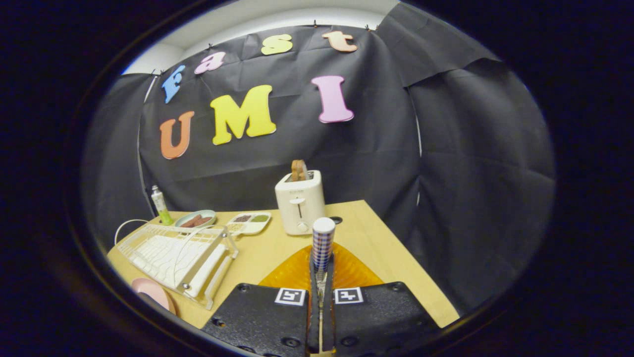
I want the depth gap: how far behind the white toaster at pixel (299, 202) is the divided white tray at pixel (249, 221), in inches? 5.1 in.
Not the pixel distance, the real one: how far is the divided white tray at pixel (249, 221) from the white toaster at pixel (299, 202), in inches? 10.6 in.
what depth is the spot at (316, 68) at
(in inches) 24.8 in.
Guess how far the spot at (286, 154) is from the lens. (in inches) 28.5 in.
